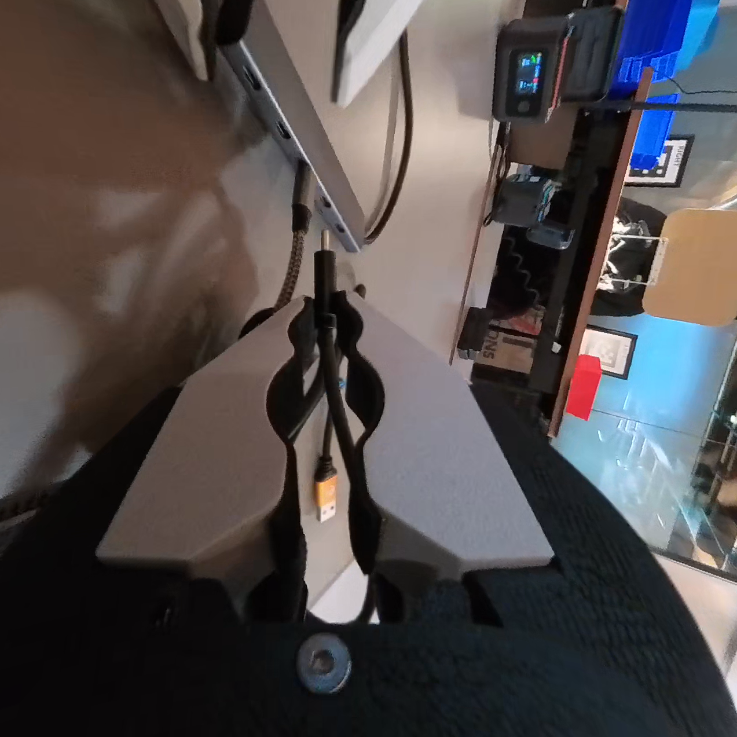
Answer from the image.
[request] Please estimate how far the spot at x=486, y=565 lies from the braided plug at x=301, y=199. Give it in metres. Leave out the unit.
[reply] 0.127
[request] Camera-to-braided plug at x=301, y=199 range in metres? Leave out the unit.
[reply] 0.154
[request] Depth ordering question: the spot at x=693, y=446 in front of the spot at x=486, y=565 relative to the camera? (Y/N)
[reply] N
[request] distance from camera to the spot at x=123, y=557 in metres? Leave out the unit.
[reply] 0.064
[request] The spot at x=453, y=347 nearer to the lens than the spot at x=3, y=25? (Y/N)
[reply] N
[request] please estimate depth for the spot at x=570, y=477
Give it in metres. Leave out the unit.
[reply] 0.081
